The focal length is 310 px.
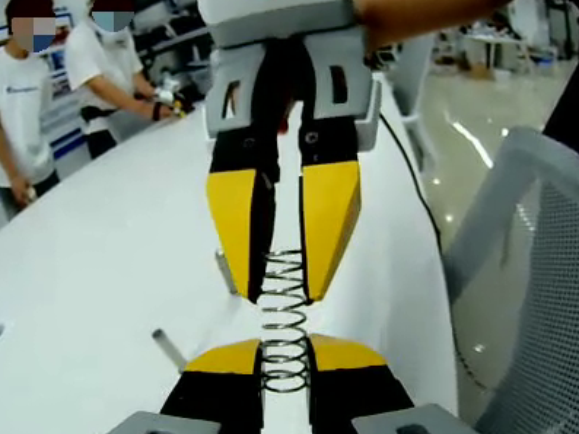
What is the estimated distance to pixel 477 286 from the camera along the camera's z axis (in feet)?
0.90

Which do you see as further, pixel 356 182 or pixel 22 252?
pixel 22 252

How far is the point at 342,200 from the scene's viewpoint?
0.10 metres

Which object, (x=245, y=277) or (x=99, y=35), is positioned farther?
(x=99, y=35)

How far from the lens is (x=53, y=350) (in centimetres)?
27.8

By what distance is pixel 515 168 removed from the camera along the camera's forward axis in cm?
21.4

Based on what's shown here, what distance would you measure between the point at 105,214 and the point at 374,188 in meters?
0.55

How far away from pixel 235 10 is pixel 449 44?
572.2 centimetres

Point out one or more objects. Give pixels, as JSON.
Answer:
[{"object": "spring", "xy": [286, 316]}]

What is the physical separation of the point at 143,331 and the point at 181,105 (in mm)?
1344

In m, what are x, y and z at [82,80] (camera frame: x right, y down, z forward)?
(-0.902, -0.583, 1.030)

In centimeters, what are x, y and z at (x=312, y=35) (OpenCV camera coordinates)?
(1.3, -9.2, 13.8)

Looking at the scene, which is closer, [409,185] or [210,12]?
[210,12]

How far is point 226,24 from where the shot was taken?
131mm

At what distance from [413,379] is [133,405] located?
0.803 ft

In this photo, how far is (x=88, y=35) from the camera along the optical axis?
991mm

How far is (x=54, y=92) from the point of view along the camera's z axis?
1.79 meters

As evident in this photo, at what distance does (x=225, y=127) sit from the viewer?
12.7cm
